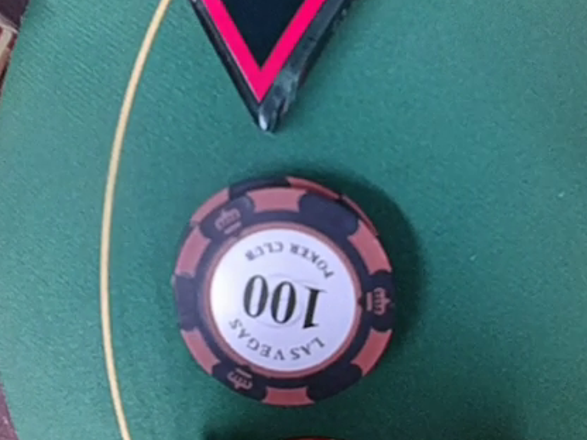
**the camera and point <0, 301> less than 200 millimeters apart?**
yes

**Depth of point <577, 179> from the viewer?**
About 84 millimeters from the camera.

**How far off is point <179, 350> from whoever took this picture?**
It's roughly 97 millimeters from the lens.

